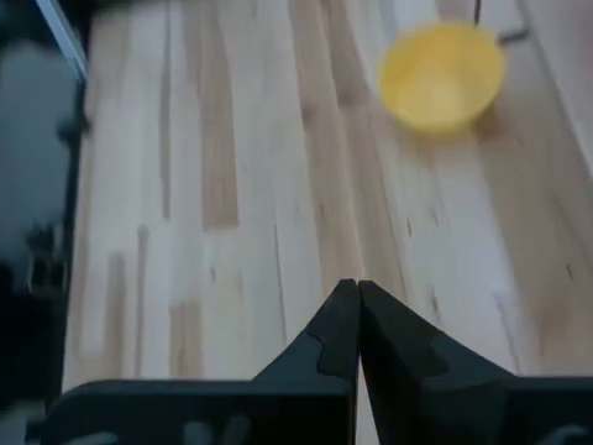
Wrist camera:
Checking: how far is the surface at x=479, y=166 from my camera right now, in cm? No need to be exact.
About 39 cm from the camera.
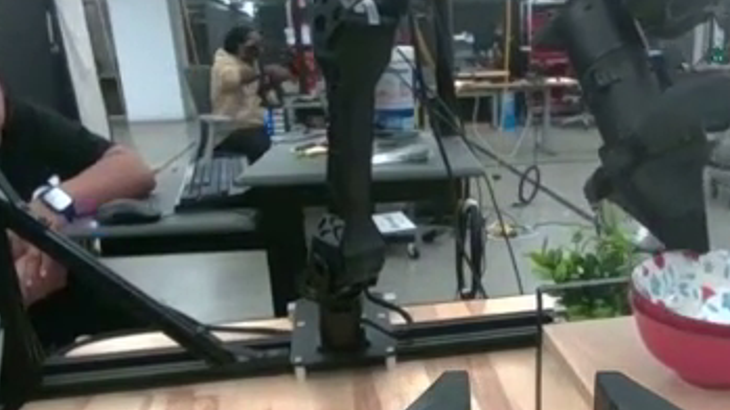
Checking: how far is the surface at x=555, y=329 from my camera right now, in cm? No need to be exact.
About 53 cm from the camera.
